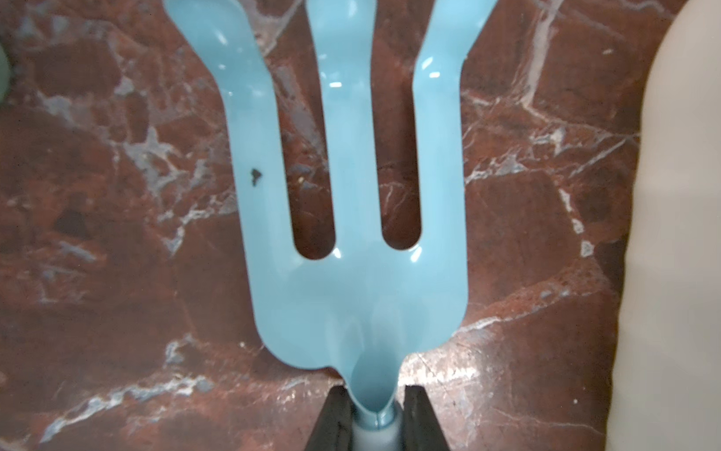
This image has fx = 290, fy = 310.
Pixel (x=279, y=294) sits 9 cm from the camera.
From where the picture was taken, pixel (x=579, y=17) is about 9 cm away.
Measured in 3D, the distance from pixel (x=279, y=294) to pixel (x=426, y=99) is 7 cm.
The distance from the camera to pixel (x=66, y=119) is 9 cm.
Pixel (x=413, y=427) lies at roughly 7 cm from the camera.
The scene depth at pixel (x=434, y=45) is 8 cm.
